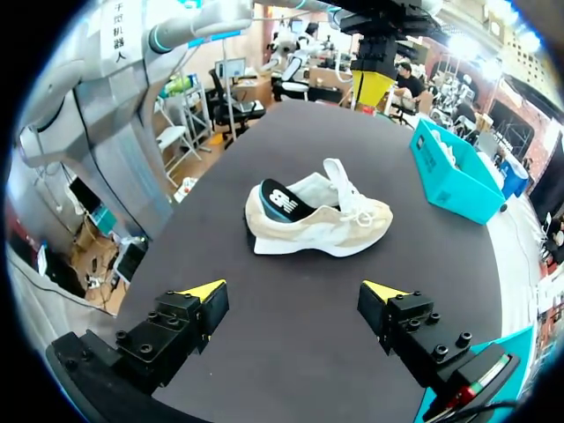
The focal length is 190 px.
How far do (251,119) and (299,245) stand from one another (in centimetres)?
166.4

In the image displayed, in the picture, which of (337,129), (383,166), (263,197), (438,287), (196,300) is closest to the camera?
(196,300)

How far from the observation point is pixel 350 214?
0.281 m

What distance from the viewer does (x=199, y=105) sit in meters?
1.926

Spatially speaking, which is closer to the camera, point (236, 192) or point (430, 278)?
point (430, 278)

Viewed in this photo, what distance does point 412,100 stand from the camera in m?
2.069

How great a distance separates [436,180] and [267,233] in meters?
0.486

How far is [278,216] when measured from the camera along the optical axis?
11.06 inches

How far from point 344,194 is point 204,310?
232 mm

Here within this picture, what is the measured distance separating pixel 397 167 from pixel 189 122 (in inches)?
81.03

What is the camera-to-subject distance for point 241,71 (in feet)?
6.645

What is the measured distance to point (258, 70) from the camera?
131.98 inches

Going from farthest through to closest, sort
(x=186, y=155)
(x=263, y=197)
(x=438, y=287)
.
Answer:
(x=186, y=155)
(x=438, y=287)
(x=263, y=197)

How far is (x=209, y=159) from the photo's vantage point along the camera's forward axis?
1.726 m

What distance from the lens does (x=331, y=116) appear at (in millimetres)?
743

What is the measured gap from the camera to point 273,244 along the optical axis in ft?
1.052

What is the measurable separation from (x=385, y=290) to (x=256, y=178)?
0.427 metres

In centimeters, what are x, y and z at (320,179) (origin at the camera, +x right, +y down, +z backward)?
(4.5, -6.4, -31.1)

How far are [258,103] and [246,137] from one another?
1418mm

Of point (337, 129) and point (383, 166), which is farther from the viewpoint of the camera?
point (337, 129)

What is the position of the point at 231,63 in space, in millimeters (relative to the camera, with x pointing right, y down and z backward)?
(-902, -2194, -1876)

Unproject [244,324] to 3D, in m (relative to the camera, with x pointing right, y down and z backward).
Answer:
(-0.082, 0.177, -0.261)

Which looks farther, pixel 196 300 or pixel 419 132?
pixel 419 132
